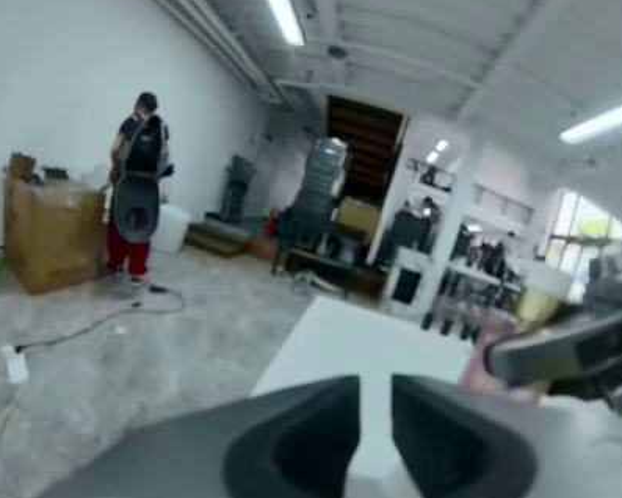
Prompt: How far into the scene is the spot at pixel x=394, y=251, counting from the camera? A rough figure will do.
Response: 310 cm.

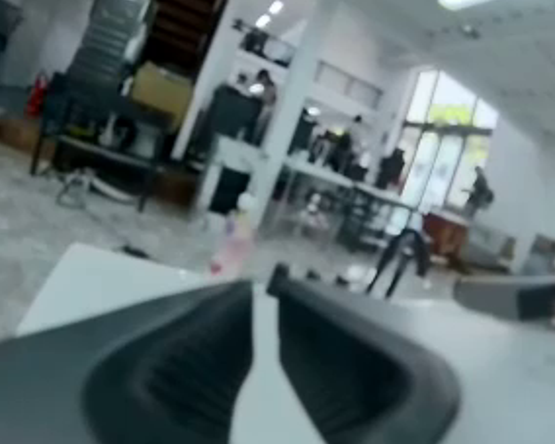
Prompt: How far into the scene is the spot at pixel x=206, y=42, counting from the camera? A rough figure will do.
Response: 333 cm.

